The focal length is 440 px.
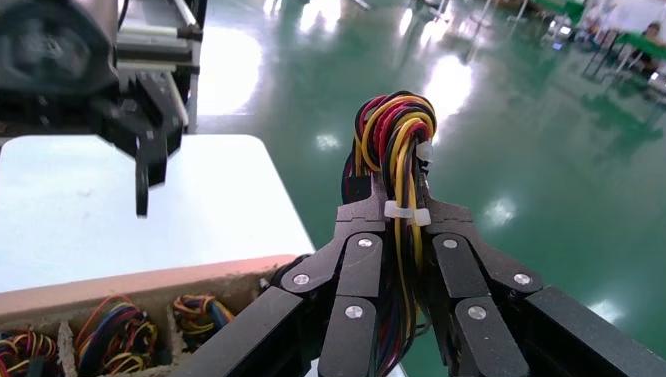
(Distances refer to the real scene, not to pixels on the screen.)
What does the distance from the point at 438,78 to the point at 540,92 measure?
44.67 inches

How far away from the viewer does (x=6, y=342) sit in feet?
1.32

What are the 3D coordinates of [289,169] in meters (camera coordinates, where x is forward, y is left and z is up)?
(2.361, 0.226, 0.102)

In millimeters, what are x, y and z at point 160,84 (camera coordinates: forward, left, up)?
(311, 119, 72)

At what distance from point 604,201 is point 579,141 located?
2.717 ft

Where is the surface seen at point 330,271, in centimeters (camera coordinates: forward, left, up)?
(10.6, 0.0, -2.0)

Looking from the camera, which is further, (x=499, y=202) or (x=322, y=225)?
(x=499, y=202)

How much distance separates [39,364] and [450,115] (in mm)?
3160

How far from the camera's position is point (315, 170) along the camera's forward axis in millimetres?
2399

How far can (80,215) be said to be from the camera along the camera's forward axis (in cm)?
87.2

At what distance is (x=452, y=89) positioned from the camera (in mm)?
3661

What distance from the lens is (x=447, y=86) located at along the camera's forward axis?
369.2cm

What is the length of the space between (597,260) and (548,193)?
0.57 meters

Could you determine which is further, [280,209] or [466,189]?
[466,189]

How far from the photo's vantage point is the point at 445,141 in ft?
9.62

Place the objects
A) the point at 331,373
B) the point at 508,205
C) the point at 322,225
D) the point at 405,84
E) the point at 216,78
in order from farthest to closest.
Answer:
1. the point at 405,84
2. the point at 216,78
3. the point at 508,205
4. the point at 322,225
5. the point at 331,373

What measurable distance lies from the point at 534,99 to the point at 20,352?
4205 mm

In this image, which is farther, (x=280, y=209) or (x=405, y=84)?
(x=405, y=84)

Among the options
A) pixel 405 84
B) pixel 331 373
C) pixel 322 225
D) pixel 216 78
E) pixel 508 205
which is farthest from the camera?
pixel 405 84

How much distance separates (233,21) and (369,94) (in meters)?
1.43

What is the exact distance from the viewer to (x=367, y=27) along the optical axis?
4.43 meters

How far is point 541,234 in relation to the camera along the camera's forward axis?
2.32 metres

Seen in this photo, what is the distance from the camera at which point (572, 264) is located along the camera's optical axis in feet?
7.17
